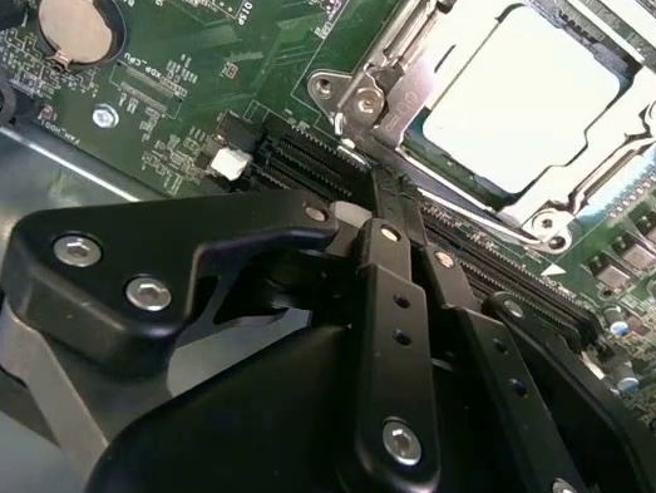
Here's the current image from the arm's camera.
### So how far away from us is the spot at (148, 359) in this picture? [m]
Approximately 0.070 m

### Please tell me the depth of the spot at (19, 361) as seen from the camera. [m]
Approximately 0.074 m

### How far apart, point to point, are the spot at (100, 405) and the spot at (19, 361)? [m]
Approximately 0.018 m

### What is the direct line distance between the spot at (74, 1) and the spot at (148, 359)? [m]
Approximately 0.110 m

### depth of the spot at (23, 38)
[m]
Approximately 0.145 m

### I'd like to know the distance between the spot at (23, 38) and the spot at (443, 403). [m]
Approximately 0.152 m

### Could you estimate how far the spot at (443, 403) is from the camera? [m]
Approximately 0.083 m

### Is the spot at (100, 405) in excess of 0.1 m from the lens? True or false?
False

